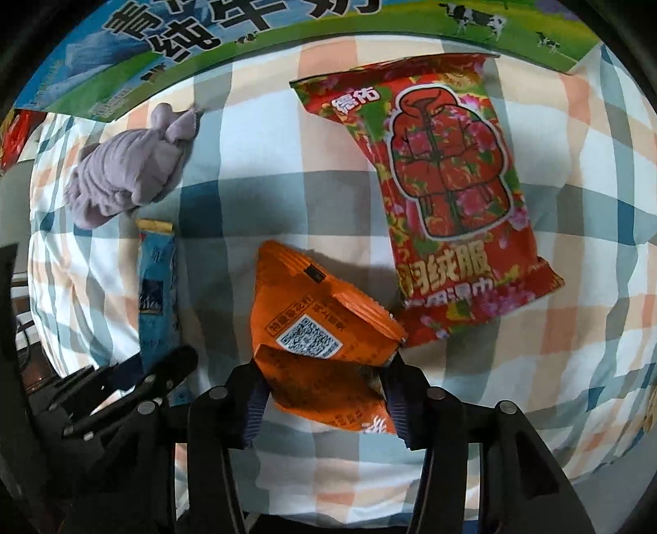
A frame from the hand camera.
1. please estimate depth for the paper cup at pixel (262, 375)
This image doesn't seem to have a paper cup in it.
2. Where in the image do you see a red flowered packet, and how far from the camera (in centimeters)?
(448, 185), 8.2 centimetres
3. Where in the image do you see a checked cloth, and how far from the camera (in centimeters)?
(288, 214), 11.1 centimetres
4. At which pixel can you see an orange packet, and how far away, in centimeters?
(316, 329), 8.8 centimetres
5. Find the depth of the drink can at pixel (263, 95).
The camera can't see the drink can from here.
